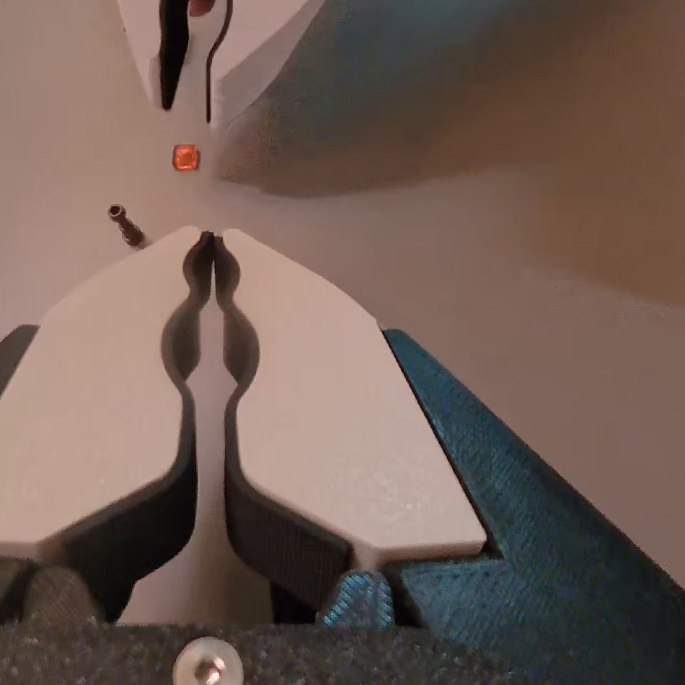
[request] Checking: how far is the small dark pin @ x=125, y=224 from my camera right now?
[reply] 174 millimetres.
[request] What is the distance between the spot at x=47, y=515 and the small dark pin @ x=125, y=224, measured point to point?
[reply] 131 millimetres.
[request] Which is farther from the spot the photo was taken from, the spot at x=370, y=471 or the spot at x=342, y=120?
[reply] The spot at x=342, y=120.
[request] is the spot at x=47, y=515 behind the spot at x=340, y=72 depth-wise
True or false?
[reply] False.
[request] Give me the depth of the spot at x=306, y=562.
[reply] 72 millimetres.
